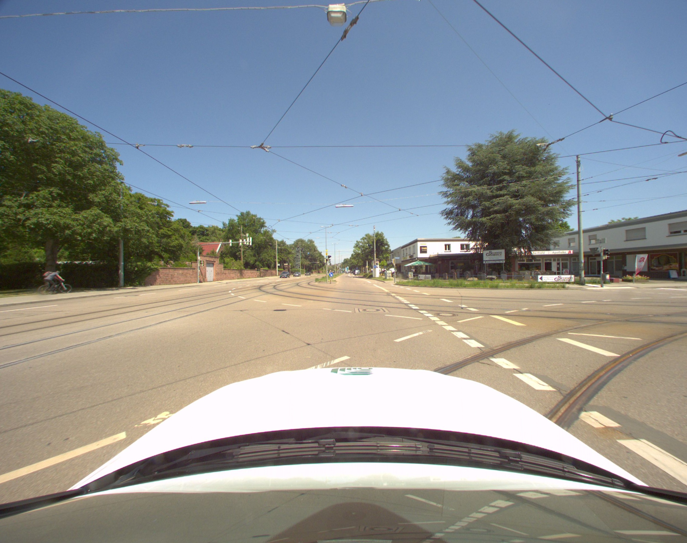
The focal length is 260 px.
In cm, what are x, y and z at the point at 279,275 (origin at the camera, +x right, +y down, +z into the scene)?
(-2126, 163, 7947)

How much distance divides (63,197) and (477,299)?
3085 cm

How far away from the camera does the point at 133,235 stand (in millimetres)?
23586

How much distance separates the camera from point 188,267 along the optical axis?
33.6 meters

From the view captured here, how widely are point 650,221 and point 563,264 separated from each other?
1118 cm

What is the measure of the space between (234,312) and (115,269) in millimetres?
25580

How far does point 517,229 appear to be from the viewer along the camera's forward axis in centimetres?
3271

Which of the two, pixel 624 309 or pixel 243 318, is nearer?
pixel 243 318

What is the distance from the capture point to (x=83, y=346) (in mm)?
5222

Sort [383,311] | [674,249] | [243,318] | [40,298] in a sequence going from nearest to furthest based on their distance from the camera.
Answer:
[243,318], [383,311], [40,298], [674,249]

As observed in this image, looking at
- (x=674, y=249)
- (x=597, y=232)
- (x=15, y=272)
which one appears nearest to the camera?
(x=15, y=272)

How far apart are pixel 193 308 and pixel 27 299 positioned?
1242 cm

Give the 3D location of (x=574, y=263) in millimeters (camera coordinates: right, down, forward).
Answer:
(33916, -970, 38609)

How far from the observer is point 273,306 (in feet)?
35.4

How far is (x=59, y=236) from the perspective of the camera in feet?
57.6

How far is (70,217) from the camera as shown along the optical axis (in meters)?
18.6

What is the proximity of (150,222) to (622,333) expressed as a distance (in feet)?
110

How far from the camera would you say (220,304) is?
12.0m

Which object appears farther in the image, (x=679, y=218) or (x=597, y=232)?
(x=597, y=232)

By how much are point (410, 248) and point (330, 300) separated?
134 feet

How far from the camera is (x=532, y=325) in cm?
686

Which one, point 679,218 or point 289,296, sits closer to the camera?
point 289,296

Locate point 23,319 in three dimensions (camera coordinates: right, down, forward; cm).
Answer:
(-1055, 159, 836)
